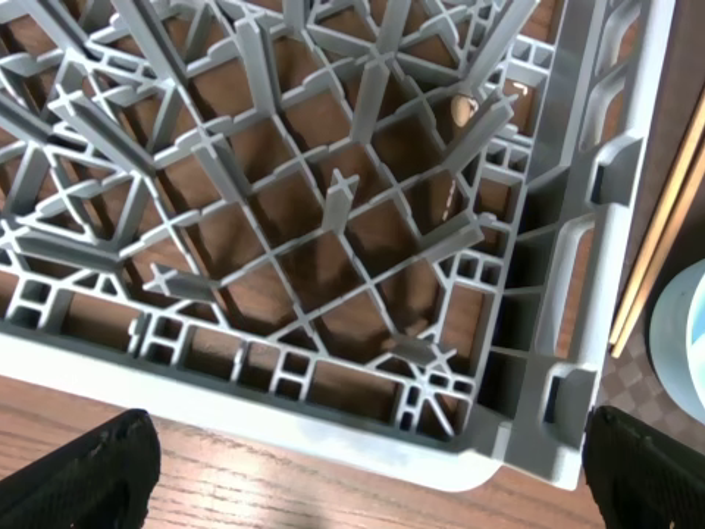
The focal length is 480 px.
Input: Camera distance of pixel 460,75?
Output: approx. 27.5 cm
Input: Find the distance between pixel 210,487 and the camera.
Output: approx. 25.4 cm
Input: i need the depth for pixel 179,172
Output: approx. 26.9 cm
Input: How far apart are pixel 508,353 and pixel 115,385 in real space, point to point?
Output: approx. 19.3 cm
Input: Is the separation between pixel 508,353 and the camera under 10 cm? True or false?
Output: false
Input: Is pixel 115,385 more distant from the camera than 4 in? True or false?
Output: true
